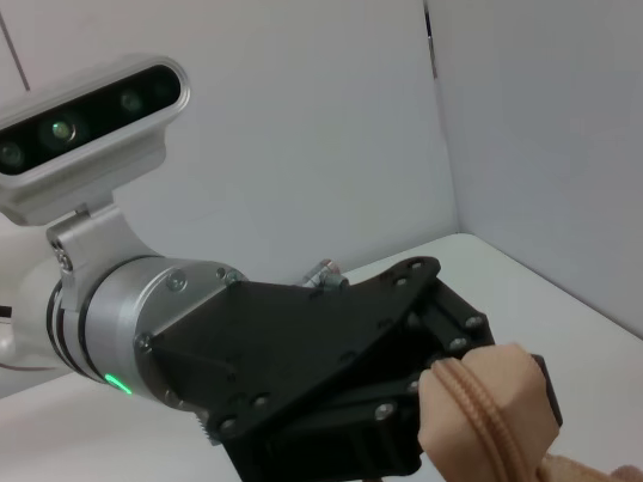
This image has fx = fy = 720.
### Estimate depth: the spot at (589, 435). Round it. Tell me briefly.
Depth: 52 cm.

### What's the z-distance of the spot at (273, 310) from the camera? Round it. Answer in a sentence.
I'd say 21 cm.

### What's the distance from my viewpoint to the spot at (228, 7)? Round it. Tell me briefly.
About 70 cm.

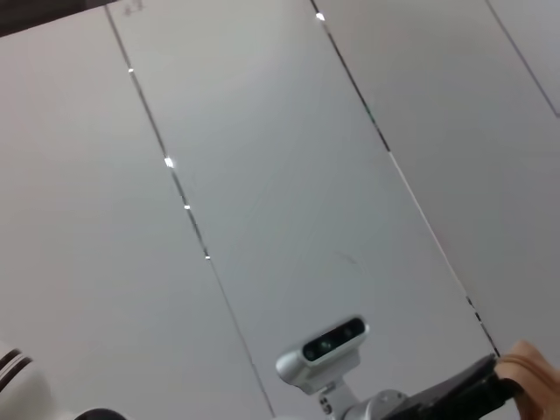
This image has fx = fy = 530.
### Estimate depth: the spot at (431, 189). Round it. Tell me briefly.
Depth: 99 cm.

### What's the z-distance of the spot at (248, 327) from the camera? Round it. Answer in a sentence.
I'd say 88 cm.

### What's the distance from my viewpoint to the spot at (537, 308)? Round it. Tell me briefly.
About 94 cm.

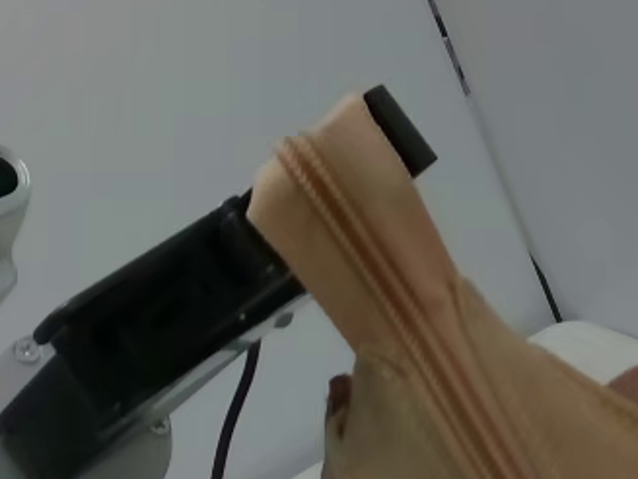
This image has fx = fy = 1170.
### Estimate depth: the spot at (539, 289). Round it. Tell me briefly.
Depth: 89 cm.

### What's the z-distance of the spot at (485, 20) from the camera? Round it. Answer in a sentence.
I'd say 75 cm.

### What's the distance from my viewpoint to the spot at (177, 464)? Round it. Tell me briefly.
About 82 cm.

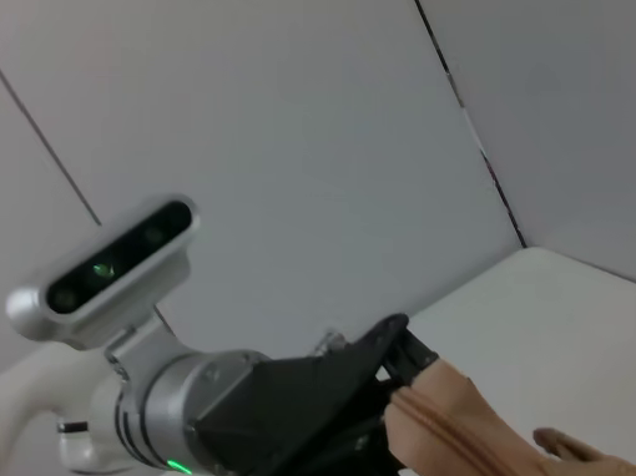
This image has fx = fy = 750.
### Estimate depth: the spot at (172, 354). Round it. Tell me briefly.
Depth: 32 cm.

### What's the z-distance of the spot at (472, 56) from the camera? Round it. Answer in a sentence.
I'd say 75 cm.

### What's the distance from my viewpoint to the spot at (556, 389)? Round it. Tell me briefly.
About 64 cm.

